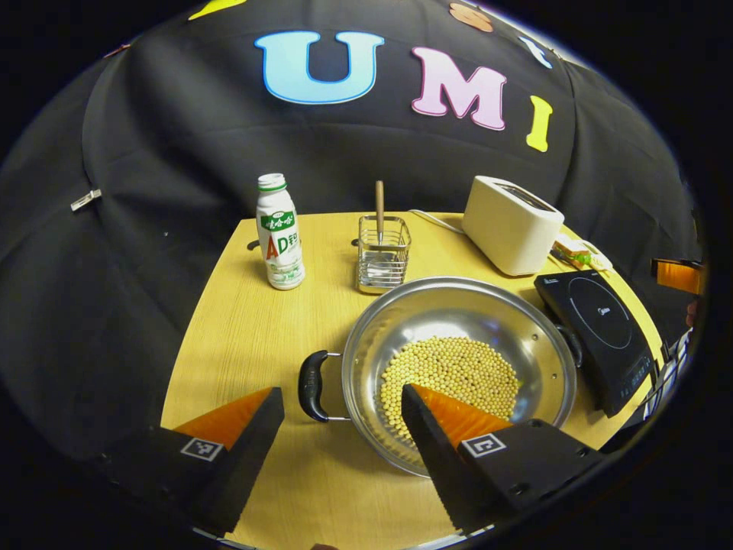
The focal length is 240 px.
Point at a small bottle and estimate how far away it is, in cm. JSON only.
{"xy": [276, 216], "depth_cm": 30.8}
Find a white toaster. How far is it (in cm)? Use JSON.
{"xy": [510, 222], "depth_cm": 37.8}
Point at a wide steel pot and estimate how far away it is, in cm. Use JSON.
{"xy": [439, 306], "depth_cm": 29.1}
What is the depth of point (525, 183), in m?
0.623
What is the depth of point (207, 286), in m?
0.402
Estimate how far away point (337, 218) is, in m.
0.626
